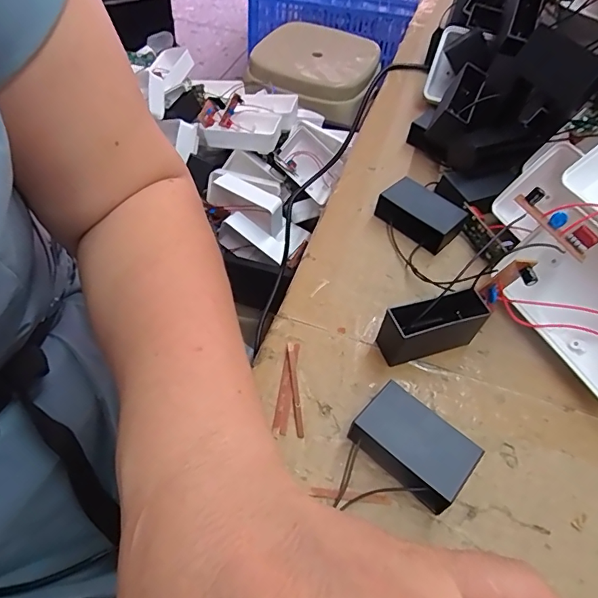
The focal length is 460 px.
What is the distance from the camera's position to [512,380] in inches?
9.09

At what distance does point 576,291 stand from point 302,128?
0.42m

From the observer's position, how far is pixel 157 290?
198 millimetres

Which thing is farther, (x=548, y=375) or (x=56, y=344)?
(x=56, y=344)

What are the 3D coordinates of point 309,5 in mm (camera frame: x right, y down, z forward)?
(35, -967, 1512)

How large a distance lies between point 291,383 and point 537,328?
0.429ft

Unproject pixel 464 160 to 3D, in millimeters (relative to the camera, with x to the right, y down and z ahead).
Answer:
(112, -94, 312)

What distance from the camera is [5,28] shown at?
165 millimetres

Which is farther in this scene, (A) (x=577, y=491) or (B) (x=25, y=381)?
(B) (x=25, y=381)

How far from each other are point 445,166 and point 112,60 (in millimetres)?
229

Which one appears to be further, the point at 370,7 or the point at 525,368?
the point at 370,7

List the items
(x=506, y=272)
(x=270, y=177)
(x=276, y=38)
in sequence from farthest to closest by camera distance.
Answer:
(x=276, y=38) > (x=270, y=177) > (x=506, y=272)

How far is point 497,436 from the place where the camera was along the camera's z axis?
0.702 ft

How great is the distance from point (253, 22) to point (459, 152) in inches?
58.35

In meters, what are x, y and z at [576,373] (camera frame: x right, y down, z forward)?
(0.137, 0.037, 0.227)

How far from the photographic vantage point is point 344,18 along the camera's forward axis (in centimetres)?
151.2

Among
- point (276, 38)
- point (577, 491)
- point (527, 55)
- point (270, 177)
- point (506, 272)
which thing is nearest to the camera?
point (577, 491)

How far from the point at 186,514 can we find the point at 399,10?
1742mm

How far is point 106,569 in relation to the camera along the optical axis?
1.168ft

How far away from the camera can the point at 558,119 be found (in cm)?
32.2

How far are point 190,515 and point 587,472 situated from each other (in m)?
0.18

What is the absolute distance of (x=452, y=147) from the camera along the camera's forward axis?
1.026 ft

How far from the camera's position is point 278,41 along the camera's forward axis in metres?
1.13
